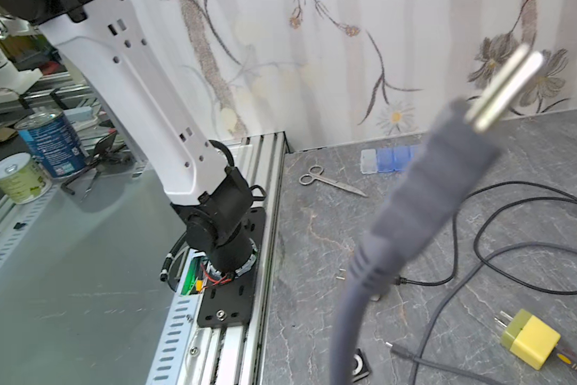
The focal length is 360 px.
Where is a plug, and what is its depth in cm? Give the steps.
Position in the image: (529, 337)
Opposite edges: (512, 352), (536, 317)
Apparent size = sqrt((536 - 512)^2 + (352 - 317)^2) = 42 px
True size: about 4.5 cm
Distance from the camera = focal length * true size / apparent size = 360 * 4.5 / 42 = 38.6 cm
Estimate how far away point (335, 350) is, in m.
0.074
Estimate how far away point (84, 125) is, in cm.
88.6
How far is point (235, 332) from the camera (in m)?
0.465
